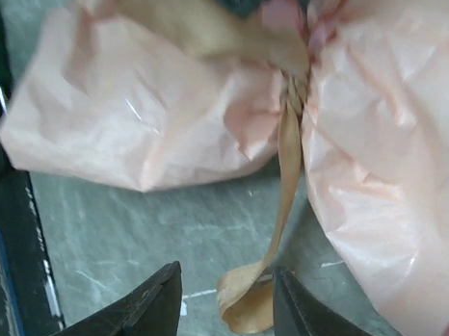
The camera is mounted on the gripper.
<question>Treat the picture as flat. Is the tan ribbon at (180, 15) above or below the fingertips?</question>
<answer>Above</answer>
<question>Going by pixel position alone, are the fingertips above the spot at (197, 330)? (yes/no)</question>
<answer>Yes</answer>
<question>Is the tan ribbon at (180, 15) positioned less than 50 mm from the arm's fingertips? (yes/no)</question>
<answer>No</answer>
